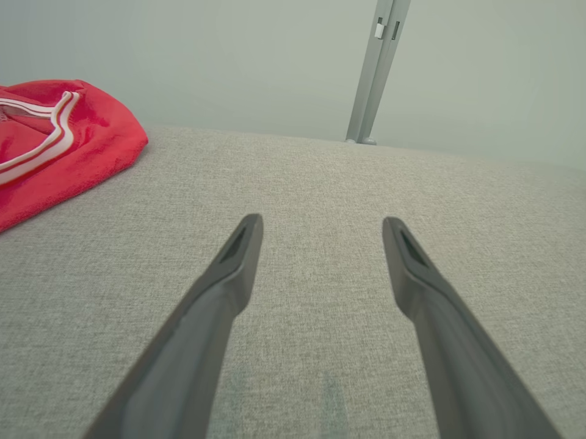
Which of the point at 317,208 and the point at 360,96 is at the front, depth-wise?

point at 317,208

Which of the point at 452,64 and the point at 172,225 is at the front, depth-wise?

point at 172,225

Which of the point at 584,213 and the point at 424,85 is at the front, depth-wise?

point at 584,213

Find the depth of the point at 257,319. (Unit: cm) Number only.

16.7

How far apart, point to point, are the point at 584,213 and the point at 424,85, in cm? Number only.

44.4

